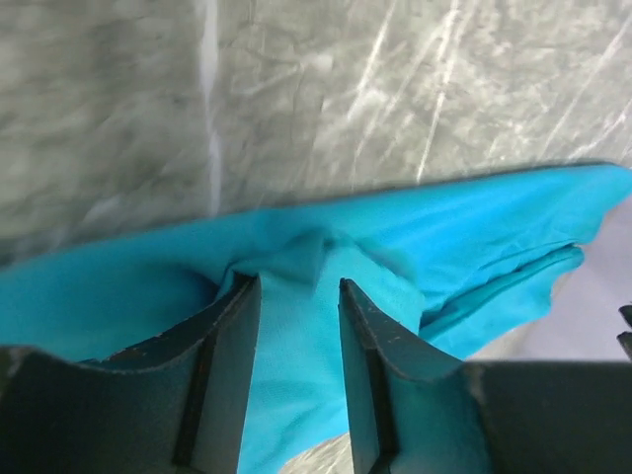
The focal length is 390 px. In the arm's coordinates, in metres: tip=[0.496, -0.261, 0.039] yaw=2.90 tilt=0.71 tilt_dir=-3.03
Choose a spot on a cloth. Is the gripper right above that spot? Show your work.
Cloth: pixel (461, 261)
Where the gripper would land: (287, 274)
Error right in the picture ≈ 0.146 m
Error up in the picture ≈ -0.071 m (as if seen from straight overhead; perspective puts the point's pixel above the landing spot)
Picture right, in the arm's axes = (cos(yaw), sin(yaw)) = (cos(2.90), sin(2.90)) = (-0.971, 0.239)
Picture up, in the arm's axes = (-sin(yaw), cos(yaw)) = (-0.239, -0.971)
Move = error right × picture right + error up × picture up = 0.146 × (-0.971, 0.239) + (-0.071) × (-0.239, -0.971) = (-0.125, 0.104) m
New position = tip + move = (0.496, -0.261) + (-0.125, 0.104) = (0.371, -0.157) m
Length of the move = √((-0.125)² + 0.104²) = 0.163 m
Lined up (within 0.02 m)? 0.163 ≥ 0.02, so no
